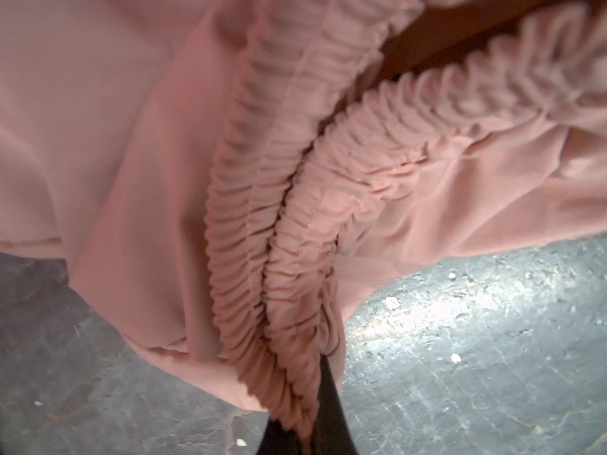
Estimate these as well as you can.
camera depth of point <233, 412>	7.1 inches
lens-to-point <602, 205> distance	4.0 inches
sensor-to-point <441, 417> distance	5.9 inches
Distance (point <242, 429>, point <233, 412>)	0.5 inches
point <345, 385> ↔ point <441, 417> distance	2.2 inches
